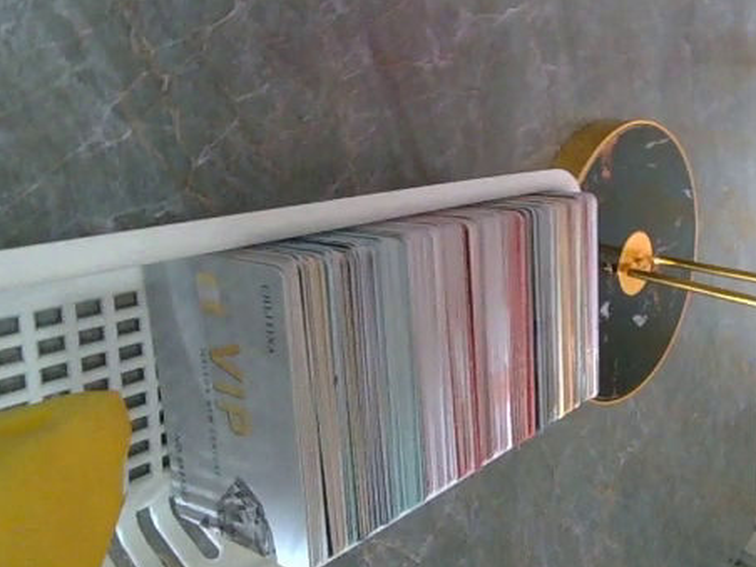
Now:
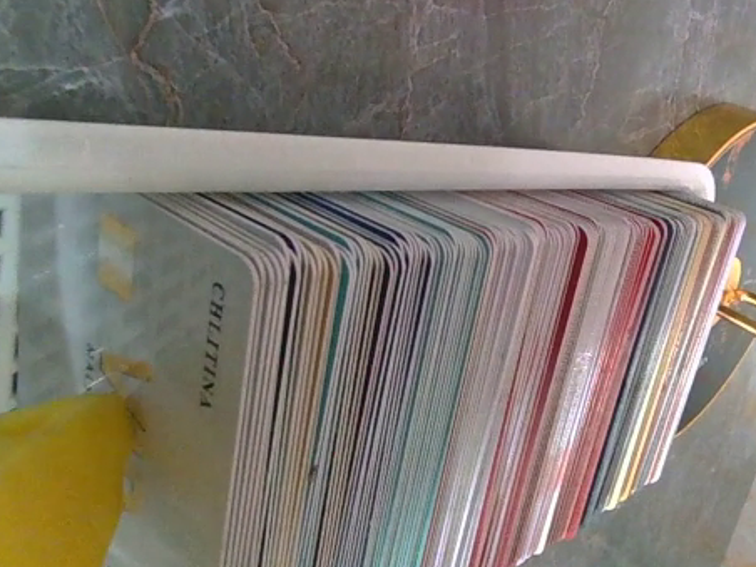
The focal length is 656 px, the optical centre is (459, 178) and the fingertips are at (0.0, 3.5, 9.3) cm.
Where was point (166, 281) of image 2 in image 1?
[237, 295]
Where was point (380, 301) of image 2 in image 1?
[349, 281]
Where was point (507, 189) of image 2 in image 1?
[419, 213]
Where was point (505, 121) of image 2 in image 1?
[424, 174]
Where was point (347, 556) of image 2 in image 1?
[370, 436]
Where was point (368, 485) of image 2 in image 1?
[371, 391]
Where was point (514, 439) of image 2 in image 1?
[461, 362]
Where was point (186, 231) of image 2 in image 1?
[242, 265]
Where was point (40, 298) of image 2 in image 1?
[168, 335]
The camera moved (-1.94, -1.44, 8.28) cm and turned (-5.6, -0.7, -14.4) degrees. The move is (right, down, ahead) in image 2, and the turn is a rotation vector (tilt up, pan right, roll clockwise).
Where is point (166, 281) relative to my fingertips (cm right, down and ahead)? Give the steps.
Match in image 1: (237, 295)
Lens distortion: small
Without the rotation = (237, 295) rotated by (5.6, 0.7, 14.4) degrees = (234, 173)
Parallax in y = 173 − 281 = -108 px
Pixels from centre = 173 − 178 = -5 px
Depth = (focal length × move down − pixels from centre × move ahead) ÷ parallax = (656 × (-1.44) − (-5) × 8.28) ÷ (-108) = (-944.64 − (-41.4)) ÷ (-108) = -903.24 ÷ (-108) = 8.4 cm
Right of the camera = (x − centre x) × depth ÷ focal length = (166 − 459) × 8.4 ÷ 656 = -3.8 cm
Down from the camera = (y − centre y) × depth ÷ focal length = (281 − 178) × 8.4 ÷ 656 = 1.3 cm
From the fingertips = (right, down, depth) − fingertips = (-3.8, 1.3, 8.4) − (0.0, 3.5, 9.3) = (-3.8, -2.2, -0.9) cm
If I closed now, would that point be between the fingertips? no
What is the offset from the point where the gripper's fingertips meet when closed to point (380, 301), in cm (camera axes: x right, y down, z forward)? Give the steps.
Match in image 1: (349, 281)
Lens distortion: small
Without the rotation = (349, 281) rotated by (5.6, 0.7, 14.4) degrees = (344, 187)
Parallax in y = 187 − 301 = -114 px
Pixels from centre = 187 − 178 = 9 px
Depth = (focal length × move down − pixels from centre × move ahead) ÷ parallax = (656 × (-1.44) − 9 × 8.28) ÷ (-114) = (-944.64 − 74.52) ÷ (-114) = -1019.16 ÷ (-114) = 8.9 cm
Right of the camera = (x − centre x) × depth ÷ focal length = (380 − 459) × 8.9 ÷ 656 = -1.1 cm
Down from the camera = (y − centre y) × depth ÷ focal length = (301 − 178) × 8.9 ÷ 656 = 1.7 cm
From the fingertips = (right, down, depth) − fingertips = (-1.1, 1.7, 8.9) − (0.0, 3.5, 9.3) = (-1.1, -1.8, -0.4) cm
If I closed now, would that point be between the fingertips? no
